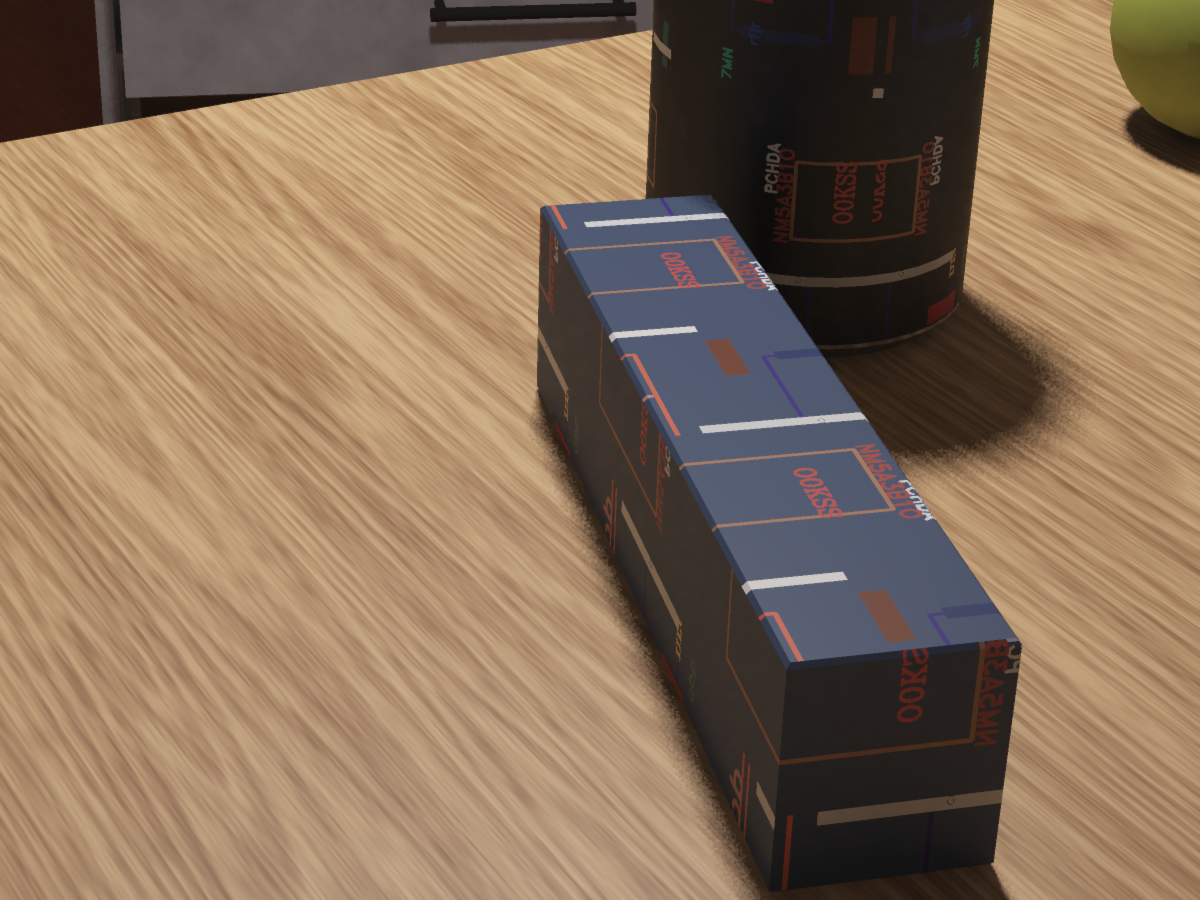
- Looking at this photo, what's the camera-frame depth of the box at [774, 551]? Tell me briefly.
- About 396 mm from the camera.
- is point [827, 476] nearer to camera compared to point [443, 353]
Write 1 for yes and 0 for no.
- 1
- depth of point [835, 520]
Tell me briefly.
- That's 405 mm.
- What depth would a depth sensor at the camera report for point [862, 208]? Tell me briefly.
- Around 532 mm.
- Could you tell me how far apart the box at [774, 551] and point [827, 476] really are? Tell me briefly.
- They're about 27 mm apart.
